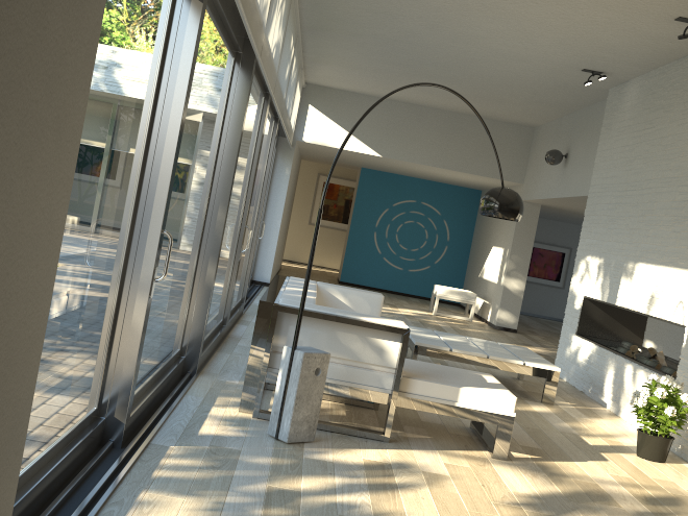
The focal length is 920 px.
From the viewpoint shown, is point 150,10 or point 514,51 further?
point 514,51

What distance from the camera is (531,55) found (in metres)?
8.80

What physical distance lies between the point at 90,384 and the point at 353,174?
17.2 m

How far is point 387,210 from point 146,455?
43.6 feet

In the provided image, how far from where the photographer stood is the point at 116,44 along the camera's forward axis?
10.5 feet

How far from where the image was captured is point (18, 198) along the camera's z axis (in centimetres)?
178

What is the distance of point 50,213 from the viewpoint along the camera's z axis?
6.62 ft

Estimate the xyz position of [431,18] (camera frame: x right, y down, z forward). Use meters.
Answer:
(0.76, -2.10, 8.06)

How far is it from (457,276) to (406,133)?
4367 millimetres

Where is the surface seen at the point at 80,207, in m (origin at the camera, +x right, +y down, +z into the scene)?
(-0.90, -0.17, 3.15)

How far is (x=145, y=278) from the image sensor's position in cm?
410

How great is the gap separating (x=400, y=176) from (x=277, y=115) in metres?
7.80

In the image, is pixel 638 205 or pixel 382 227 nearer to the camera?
pixel 638 205

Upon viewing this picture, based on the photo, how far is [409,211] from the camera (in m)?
17.1

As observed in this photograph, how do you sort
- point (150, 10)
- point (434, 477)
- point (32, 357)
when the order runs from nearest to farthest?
point (32, 357) < point (150, 10) < point (434, 477)

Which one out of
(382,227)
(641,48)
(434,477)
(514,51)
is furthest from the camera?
(382,227)

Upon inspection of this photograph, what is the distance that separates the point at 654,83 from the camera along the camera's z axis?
27.4ft

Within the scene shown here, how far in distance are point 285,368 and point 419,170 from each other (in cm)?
1053

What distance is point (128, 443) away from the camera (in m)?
4.24

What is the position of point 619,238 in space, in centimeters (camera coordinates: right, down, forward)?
(254, -18, 850)

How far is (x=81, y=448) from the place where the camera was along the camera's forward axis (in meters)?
3.73

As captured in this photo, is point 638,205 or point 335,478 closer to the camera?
point 335,478

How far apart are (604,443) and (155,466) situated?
3.58 meters
